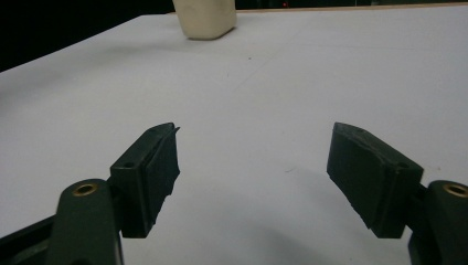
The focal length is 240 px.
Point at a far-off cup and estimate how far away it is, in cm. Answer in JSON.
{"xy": [204, 19], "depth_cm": 37.0}
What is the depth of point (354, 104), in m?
0.200
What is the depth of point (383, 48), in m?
0.269
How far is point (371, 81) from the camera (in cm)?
22.2
